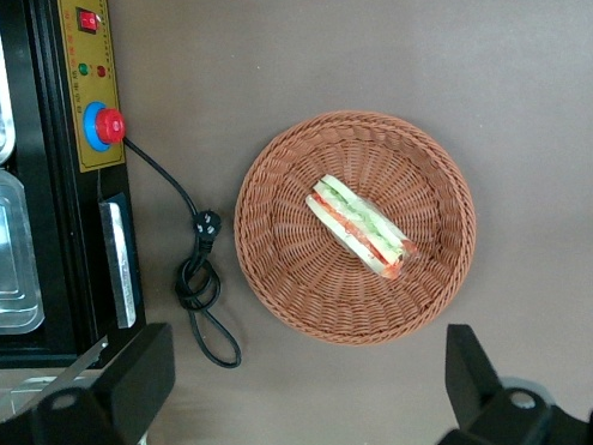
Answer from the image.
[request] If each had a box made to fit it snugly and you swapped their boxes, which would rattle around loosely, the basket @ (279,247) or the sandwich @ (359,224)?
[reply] The sandwich.
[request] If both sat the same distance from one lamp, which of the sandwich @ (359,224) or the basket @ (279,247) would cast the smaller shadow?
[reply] The sandwich.
